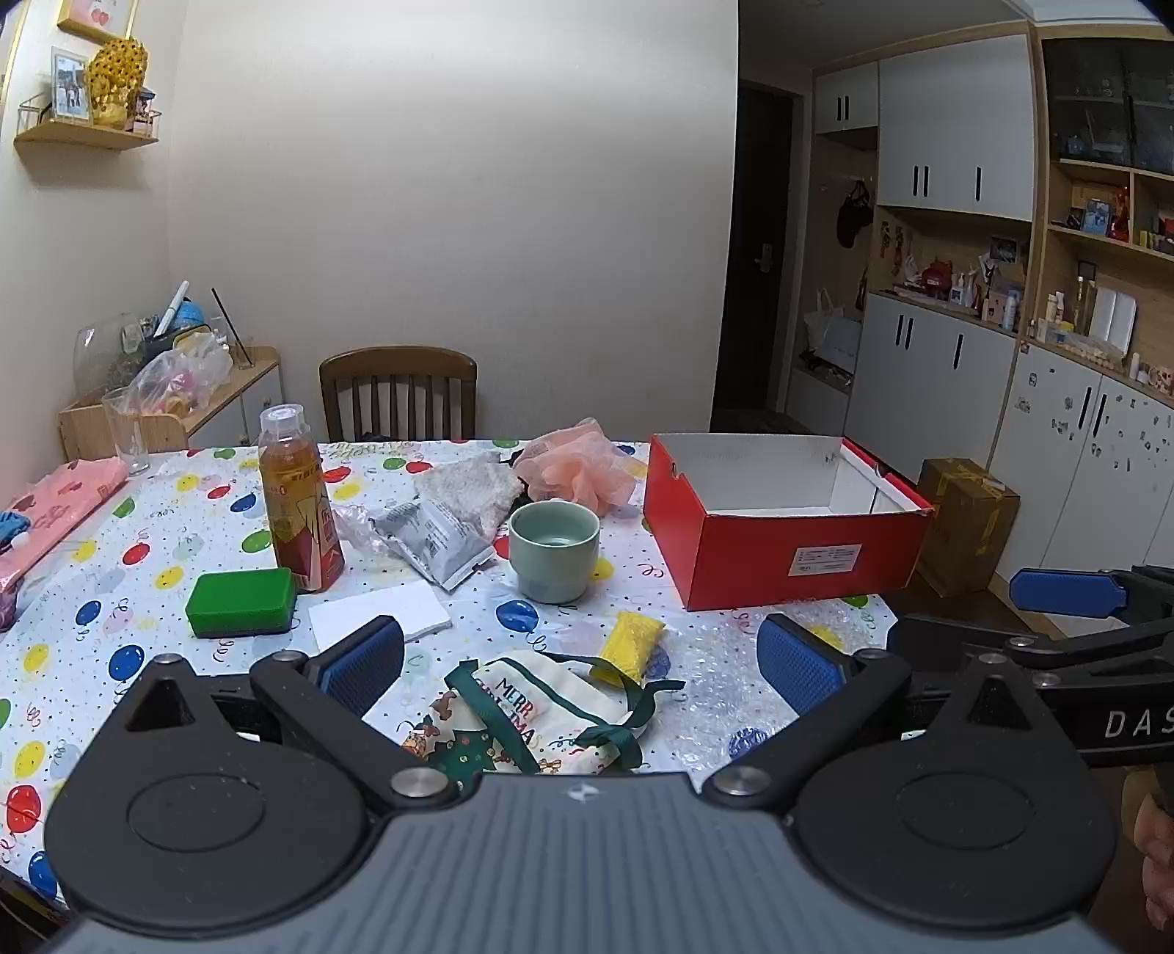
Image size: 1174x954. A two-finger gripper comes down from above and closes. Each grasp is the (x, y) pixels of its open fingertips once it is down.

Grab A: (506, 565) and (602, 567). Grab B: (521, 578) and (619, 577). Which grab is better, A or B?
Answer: A

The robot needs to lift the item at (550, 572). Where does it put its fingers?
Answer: [[506, 566], [602, 567]]

